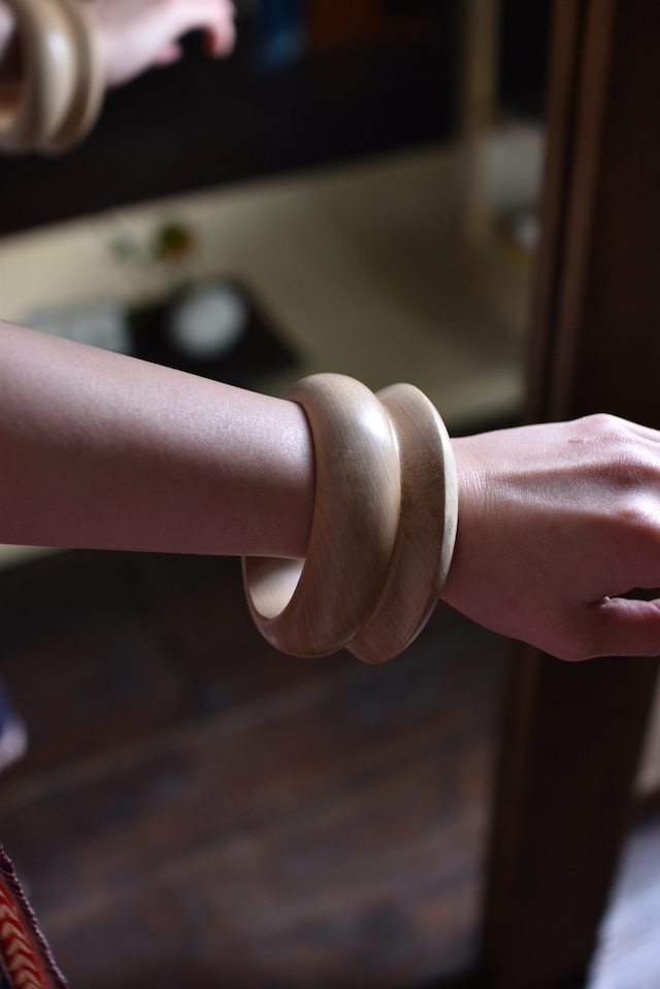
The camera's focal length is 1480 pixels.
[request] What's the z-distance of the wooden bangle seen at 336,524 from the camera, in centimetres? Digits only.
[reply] 46.1
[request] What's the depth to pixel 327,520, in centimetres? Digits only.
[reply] 46.2
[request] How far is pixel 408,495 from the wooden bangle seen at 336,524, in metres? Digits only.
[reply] 0.028
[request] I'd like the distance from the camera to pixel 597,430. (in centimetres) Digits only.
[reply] 51.8
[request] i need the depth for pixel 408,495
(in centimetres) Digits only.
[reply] 47.3
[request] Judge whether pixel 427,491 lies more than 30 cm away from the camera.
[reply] Yes.
